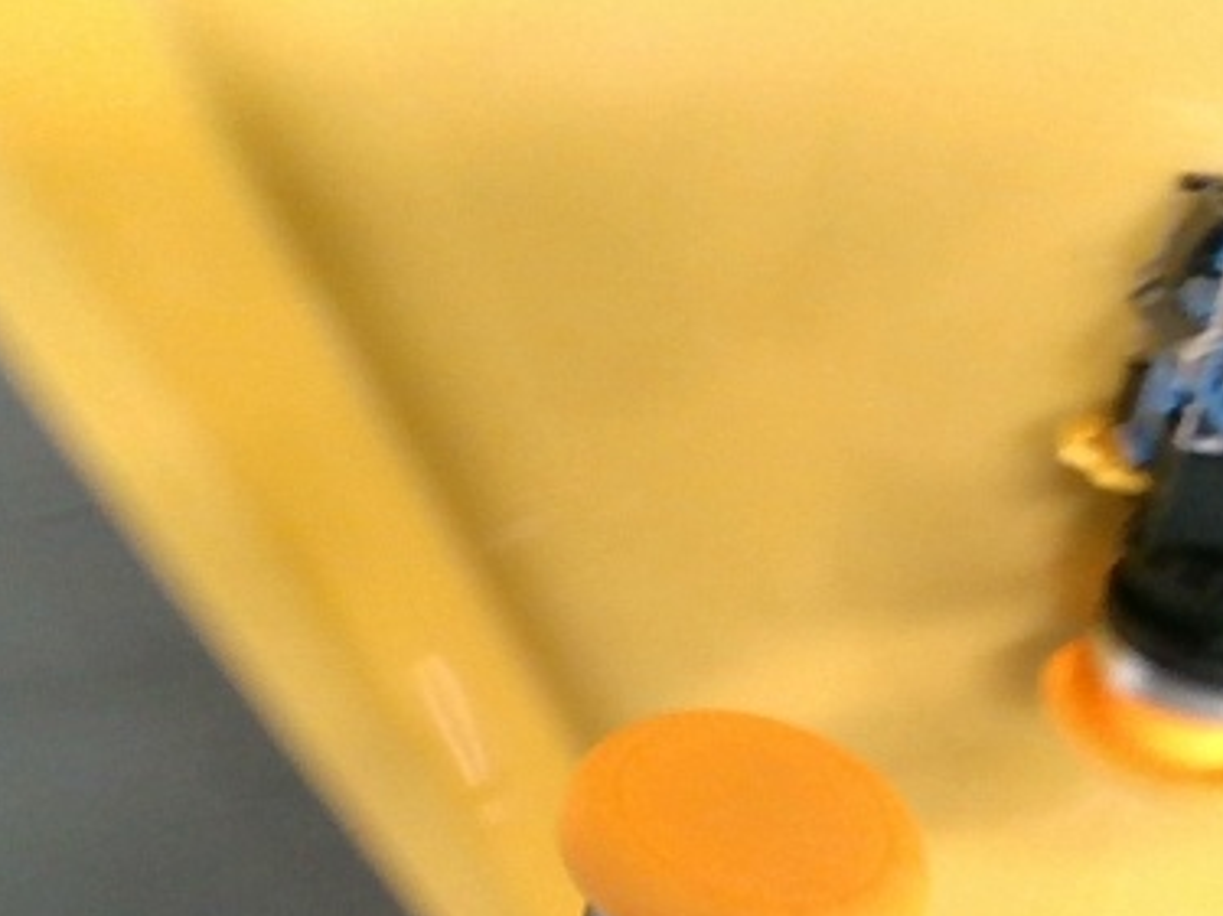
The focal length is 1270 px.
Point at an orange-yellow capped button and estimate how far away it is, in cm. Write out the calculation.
Position in the image: (741, 855)
Opposite edges: (566, 809), (923, 899)
Apparent size = √((923 − 566)² + (899 − 809)²) = 368 px
Physical size ≈ 3.8 cm
Distance from the camera = focal length × physical size ÷ apparent size = 1270 × 3.8 ÷ 368 = 13.1 cm
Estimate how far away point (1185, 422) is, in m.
0.151
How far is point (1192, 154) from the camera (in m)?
0.159
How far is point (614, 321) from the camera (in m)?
0.175
